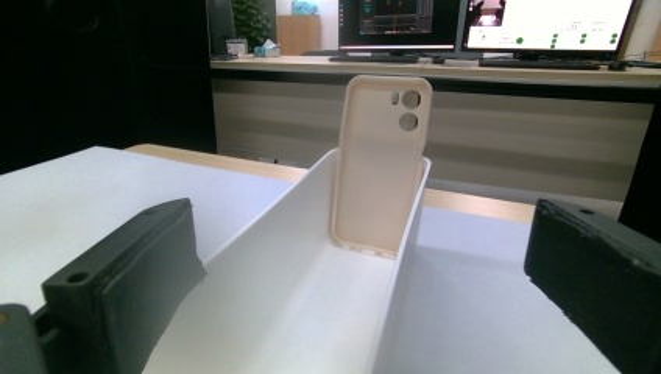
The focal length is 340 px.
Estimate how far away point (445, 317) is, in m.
0.265
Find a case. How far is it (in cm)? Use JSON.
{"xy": [378, 175], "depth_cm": 33.3}
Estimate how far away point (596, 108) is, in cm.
124.0
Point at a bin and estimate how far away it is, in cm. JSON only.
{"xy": [298, 312], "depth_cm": 27.0}
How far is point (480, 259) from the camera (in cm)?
32.9
